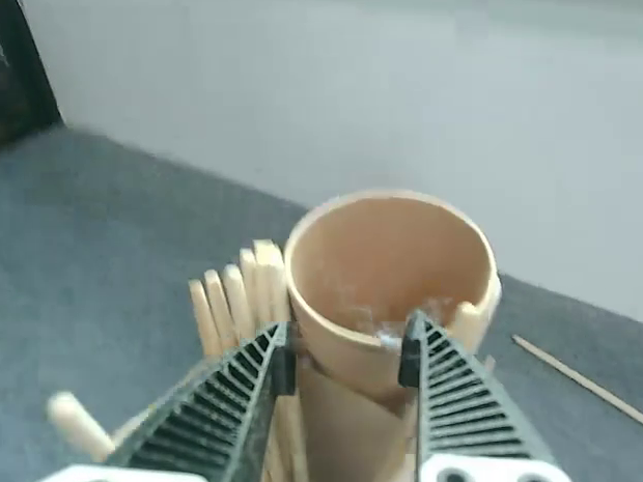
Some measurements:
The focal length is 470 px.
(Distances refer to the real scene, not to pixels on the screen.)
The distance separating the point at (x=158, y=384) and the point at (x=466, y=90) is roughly 12.2 inches.
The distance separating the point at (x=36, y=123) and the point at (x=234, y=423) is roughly 25.6 inches.
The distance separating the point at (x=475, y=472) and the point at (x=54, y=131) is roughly 27.6 inches.
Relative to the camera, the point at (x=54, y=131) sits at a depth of 24.9 inches.
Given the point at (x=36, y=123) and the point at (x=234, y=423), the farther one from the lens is the point at (x=36, y=123).
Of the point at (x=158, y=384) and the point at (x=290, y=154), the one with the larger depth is the point at (x=290, y=154).
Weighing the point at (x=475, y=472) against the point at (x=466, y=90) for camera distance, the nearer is the point at (x=475, y=472).
